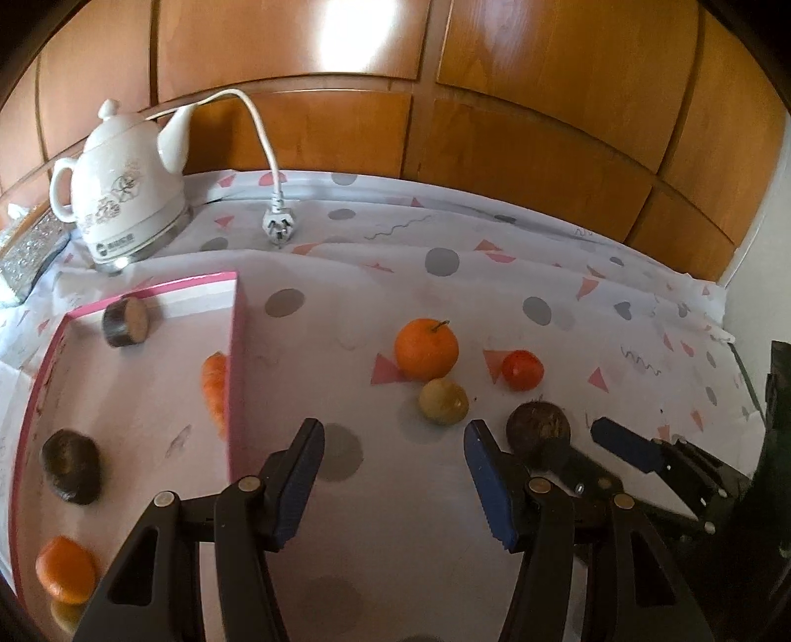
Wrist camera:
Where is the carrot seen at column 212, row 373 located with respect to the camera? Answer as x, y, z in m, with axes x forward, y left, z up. (0.144, 0.098, -0.016)
